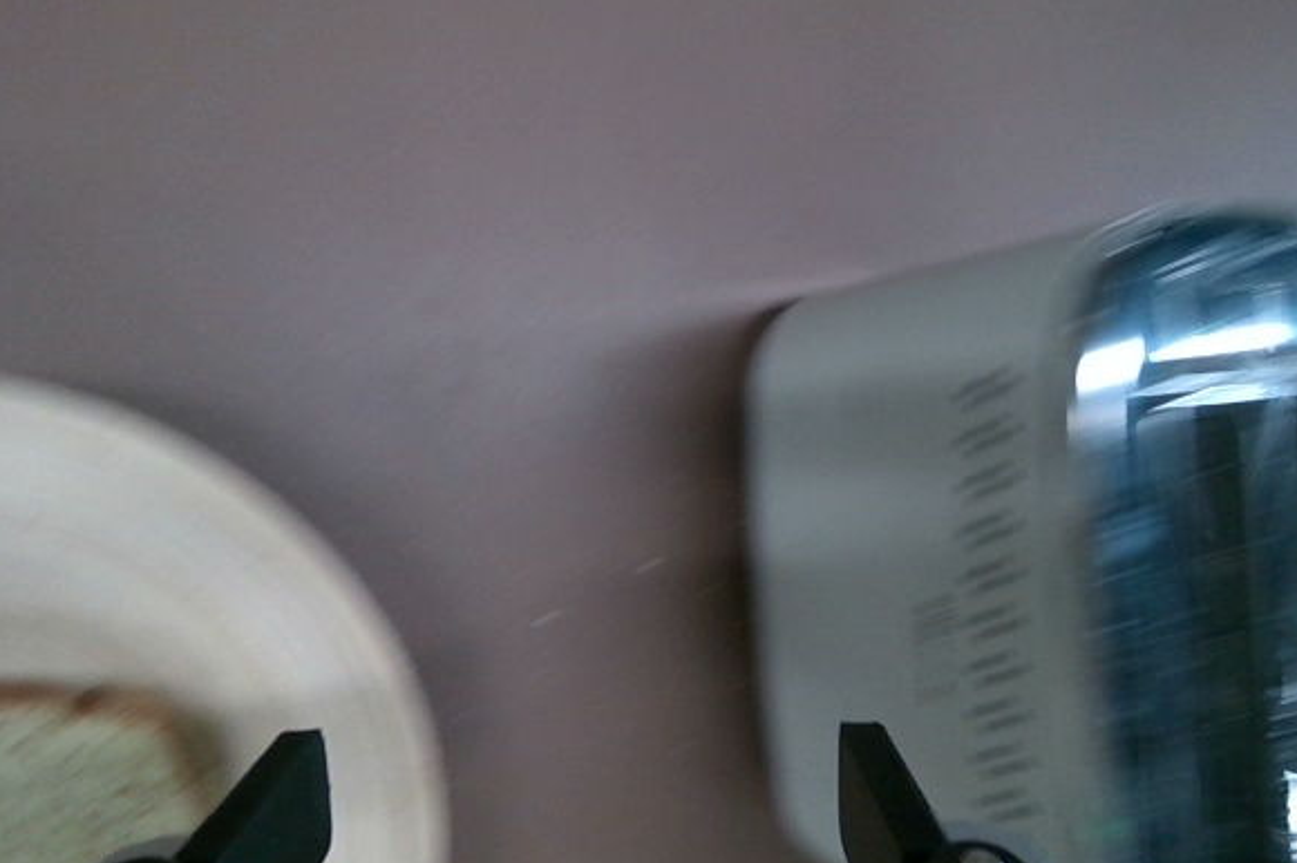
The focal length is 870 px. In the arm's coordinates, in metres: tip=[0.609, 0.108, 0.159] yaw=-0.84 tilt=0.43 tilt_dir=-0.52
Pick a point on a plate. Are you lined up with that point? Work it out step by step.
Plate: pixel (97, 551)
Going straight down, the gripper lands at: (426, 600)
Offset right in the image: about -0.099 m
Offset up in the image: about 0.028 m
Image right, in the arm's axes = (cos(yaw), sin(yaw)) = (cos(-0.84), sin(-0.84)) = (0.667, -0.745)
Image up, in the arm's axes = (-sin(yaw), cos(yaw)) = (0.745, 0.667)
Move = offset right * image right + offset up * image up = -0.099 * (0.667, -0.745) + 0.028 * (0.745, 0.667) = (-0.045, 0.092) m
New position = tip + move = (0.609, 0.108) + (-0.045, 0.092) = (0.564, 0.200) m
Length of the move = sqrt((-0.045)^2 + 0.092^2) = 0.102 m
Lined up (within 0.02 m)? 0.102 >= 0.02, so no
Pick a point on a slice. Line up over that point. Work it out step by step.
Slice: pixel (43, 779)
Going straight down, the gripper lands at: (426, 600)
Offset right in the image: about -0.115 m
Offset up in the image: about -0.040 m
Image right, in the arm's axes = (cos(yaw), sin(yaw)) = (cos(-0.84), sin(-0.84)) = (0.667, -0.745)
Image up, in the arm's axes = (-sin(yaw), cos(yaw)) = (0.745, 0.667)
Move = offset right * image right + offset up * image up = -0.115 * (0.667, -0.745) + (-0.040) * (0.745, 0.667) = (-0.107, 0.059) m
New position = tip + move = (0.609, 0.108) + (-0.107, 0.059) = (0.502, 0.167) m
Length of the move = sqrt((-0.107)^2 + 0.059^2) = 0.122 m
Lined up already (within 0.02 m)? 0.122 >= 0.02, so no
